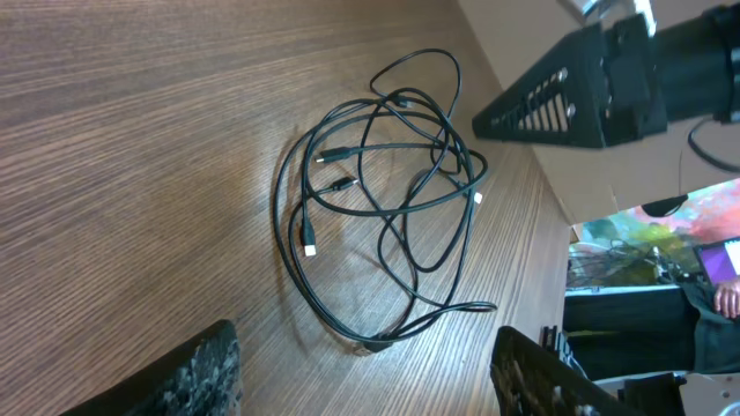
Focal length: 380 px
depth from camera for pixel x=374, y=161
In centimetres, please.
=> About 38.3 centimetres from the camera.
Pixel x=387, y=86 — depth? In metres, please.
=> I'd say 0.451 metres.
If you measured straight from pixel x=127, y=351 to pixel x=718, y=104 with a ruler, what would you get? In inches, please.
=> Just about 13.4 inches.
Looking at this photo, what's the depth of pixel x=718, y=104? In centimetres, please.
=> Around 20.7 centimetres.
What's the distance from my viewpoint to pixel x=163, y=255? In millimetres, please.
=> Depth: 209 millimetres.
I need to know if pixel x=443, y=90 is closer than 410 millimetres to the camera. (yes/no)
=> no
